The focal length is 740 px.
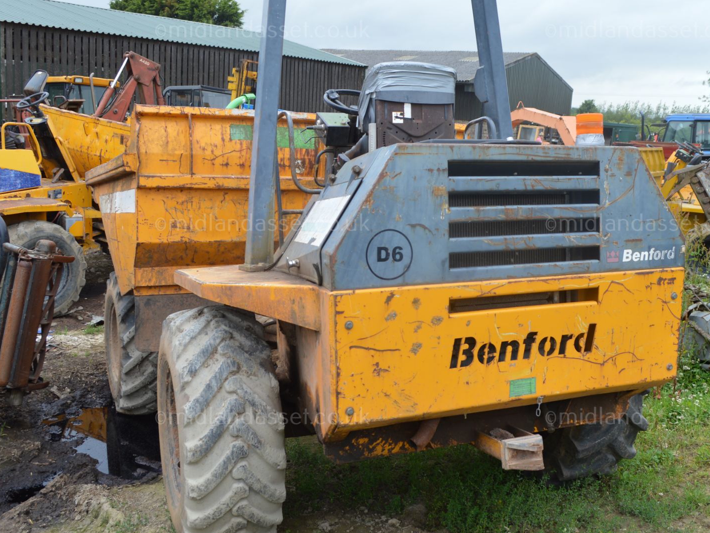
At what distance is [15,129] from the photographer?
12000 mm

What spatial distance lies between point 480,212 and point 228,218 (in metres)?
2.09

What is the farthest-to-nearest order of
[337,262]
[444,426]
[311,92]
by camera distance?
[311,92], [444,426], [337,262]

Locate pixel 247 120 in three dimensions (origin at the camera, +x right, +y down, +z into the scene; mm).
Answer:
(-656, -887, 4491)

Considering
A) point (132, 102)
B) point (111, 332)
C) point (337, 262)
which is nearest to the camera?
point (337, 262)

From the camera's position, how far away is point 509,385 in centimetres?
288

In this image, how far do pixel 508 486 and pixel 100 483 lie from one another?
91.6 inches

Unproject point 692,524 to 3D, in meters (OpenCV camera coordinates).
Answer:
(1.59, 1.22, 3.46)

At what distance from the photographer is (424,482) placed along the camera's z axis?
4.04 m

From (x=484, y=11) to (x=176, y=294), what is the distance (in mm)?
2500

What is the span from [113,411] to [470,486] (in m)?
3.02

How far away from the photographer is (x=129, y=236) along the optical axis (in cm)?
448

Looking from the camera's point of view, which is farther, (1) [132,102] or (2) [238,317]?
(1) [132,102]

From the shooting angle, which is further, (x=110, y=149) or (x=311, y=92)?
(x=311, y=92)

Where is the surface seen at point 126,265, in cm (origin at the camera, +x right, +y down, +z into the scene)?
(-144, -1, 469)

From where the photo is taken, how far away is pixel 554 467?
12.4ft

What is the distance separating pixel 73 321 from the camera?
27.5ft

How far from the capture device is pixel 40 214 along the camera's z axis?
27.5 ft

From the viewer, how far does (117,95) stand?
34.3 feet

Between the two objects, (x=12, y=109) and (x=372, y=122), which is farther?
(x=12, y=109)

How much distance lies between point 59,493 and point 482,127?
3.04m

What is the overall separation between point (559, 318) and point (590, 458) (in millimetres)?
1198

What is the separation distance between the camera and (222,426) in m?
2.91
